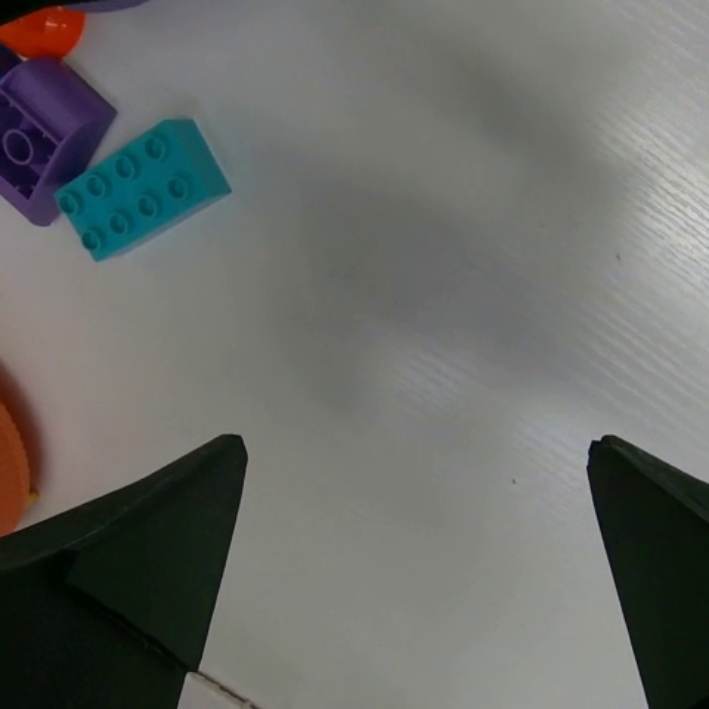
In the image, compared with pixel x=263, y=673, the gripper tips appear higher.
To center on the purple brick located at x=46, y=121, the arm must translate left.
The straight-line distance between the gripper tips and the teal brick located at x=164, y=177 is 15.3 cm.
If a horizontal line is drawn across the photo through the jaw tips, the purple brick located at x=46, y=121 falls above it.
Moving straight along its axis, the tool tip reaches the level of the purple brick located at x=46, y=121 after 13.5 cm.
